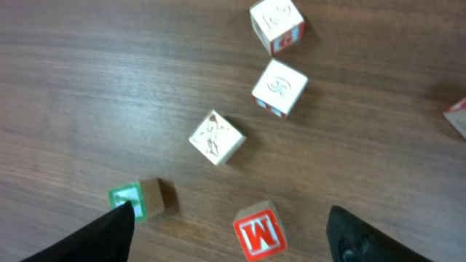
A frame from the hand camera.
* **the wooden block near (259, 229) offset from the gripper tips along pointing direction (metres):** 0.049
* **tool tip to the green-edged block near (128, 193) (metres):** 0.118
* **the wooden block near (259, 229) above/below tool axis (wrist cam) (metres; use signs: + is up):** -0.060
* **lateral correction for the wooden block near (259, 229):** right
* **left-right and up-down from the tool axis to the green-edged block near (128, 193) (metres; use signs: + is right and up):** (-0.079, -0.048)
